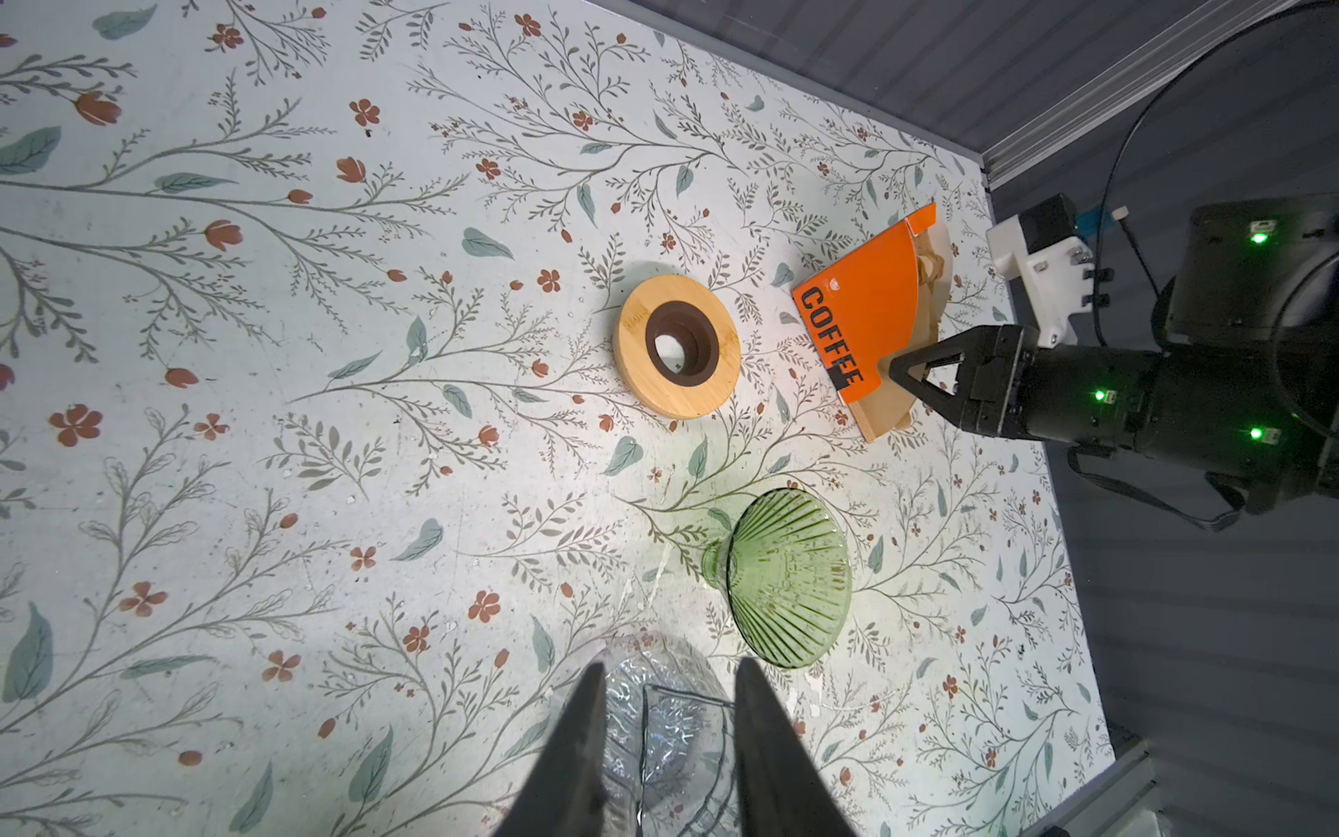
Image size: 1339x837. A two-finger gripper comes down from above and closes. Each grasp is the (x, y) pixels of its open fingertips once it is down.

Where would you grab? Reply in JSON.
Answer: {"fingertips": [[624, 281], [669, 352]]}

